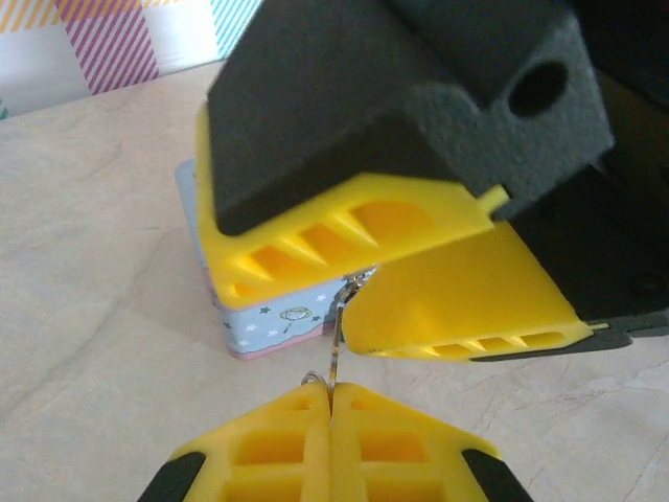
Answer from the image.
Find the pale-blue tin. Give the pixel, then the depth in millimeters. (267,324), 249 millimeters
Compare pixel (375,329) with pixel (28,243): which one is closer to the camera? Pixel (375,329).
